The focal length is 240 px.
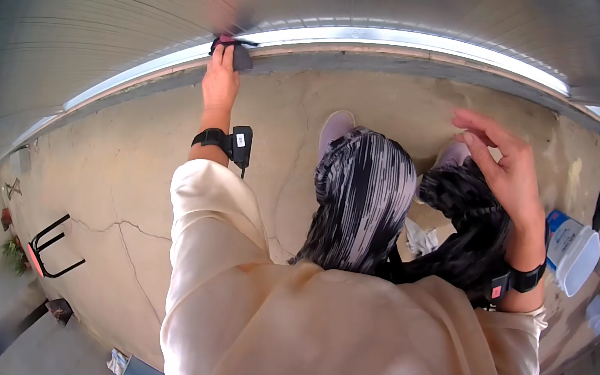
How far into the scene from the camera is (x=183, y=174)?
321mm

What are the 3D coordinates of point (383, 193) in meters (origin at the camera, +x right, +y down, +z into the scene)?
(0.090, 0.006, 0.251)

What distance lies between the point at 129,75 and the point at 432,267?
2.810 feet

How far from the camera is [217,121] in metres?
0.41

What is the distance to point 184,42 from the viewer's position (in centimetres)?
41.3

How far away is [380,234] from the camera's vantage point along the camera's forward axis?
0.28 m

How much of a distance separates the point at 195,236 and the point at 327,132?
0.49 metres

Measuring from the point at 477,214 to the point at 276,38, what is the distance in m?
0.51

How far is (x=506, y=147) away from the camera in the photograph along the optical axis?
0.537 feet

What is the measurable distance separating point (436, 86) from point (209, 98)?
60.6cm

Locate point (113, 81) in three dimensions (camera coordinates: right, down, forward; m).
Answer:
(-0.557, -0.324, 0.509)

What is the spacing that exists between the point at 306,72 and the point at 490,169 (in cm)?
59.1

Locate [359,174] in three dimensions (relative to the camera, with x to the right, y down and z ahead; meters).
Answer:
(0.066, -0.015, 0.264)

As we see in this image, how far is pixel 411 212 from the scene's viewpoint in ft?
2.33

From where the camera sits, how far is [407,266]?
1.417ft

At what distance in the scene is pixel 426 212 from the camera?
0.69 meters

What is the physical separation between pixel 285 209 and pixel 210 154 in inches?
18.18

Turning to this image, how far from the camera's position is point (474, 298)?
0.920ft
